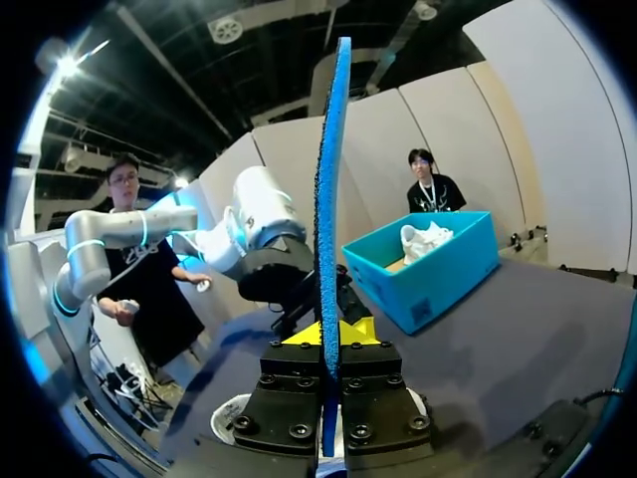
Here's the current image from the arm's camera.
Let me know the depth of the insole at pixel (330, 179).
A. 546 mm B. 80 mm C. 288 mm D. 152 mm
B
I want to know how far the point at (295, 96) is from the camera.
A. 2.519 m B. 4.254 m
B
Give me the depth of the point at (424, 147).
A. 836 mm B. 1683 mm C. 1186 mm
B
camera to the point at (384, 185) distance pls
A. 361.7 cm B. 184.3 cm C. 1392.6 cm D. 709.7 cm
B
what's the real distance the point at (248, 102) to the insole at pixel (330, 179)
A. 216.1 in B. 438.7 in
A
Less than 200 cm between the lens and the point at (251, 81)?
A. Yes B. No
B
